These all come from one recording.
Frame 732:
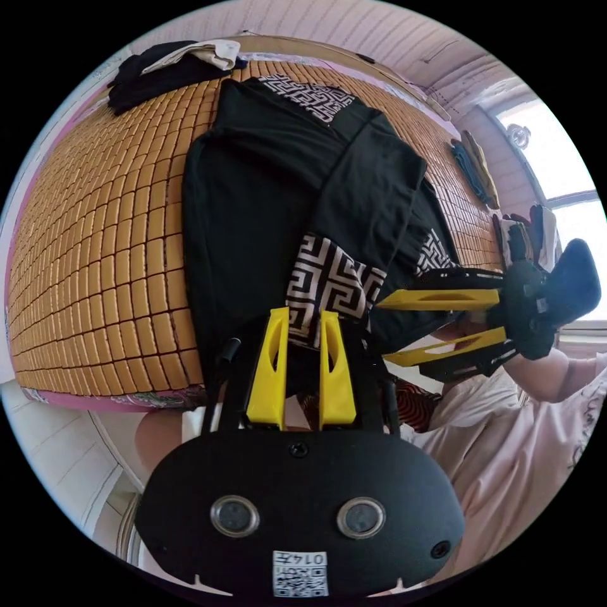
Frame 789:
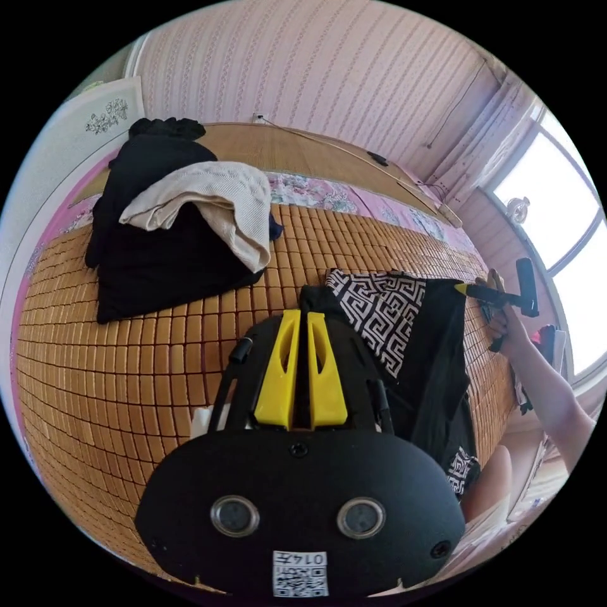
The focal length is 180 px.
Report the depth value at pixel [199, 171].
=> 19.8 centimeters
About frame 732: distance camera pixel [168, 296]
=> 15.4 centimeters
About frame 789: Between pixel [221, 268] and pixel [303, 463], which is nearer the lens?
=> Pixel [303, 463]
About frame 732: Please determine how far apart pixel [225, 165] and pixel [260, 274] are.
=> 15.5 centimeters
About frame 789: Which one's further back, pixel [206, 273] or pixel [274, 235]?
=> Pixel [274, 235]
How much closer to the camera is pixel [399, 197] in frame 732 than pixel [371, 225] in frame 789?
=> 21.8 centimeters
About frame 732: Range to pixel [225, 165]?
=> 16.6 centimeters
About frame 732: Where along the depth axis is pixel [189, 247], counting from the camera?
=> 15.6 centimeters
